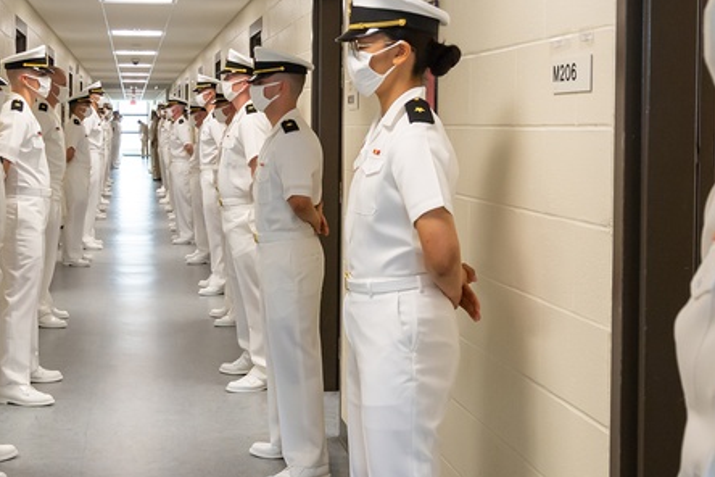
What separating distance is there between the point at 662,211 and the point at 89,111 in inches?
504

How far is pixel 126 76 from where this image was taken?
103 feet

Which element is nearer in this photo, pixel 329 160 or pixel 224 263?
pixel 329 160

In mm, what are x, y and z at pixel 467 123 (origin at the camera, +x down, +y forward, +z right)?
(-363, 4253, 348)

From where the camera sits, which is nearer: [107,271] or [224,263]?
[224,263]

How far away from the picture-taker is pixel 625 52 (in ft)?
9.16

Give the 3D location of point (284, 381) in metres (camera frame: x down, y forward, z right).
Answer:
(0.60, 5.73, -0.31)

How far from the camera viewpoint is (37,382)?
8.08 meters

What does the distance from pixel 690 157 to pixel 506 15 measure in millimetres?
1055

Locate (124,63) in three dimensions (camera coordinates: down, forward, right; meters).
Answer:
(-3.14, 24.96, -4.16)

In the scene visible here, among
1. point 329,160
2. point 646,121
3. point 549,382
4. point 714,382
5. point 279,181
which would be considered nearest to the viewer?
point 714,382

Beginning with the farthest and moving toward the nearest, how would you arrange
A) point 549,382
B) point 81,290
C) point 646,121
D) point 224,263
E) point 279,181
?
1. point 81,290
2. point 224,263
3. point 279,181
4. point 549,382
5. point 646,121

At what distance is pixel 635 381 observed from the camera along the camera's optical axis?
2.83 meters

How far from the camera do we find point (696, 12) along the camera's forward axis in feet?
9.23

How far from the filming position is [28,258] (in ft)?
24.8

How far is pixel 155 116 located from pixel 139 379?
2171cm

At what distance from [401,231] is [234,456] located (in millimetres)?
3257

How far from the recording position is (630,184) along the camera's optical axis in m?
2.81

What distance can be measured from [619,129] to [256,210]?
3102 millimetres

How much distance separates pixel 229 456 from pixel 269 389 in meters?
0.47

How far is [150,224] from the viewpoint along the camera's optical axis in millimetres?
20298

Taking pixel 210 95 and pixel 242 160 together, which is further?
pixel 210 95

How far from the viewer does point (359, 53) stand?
3.73m
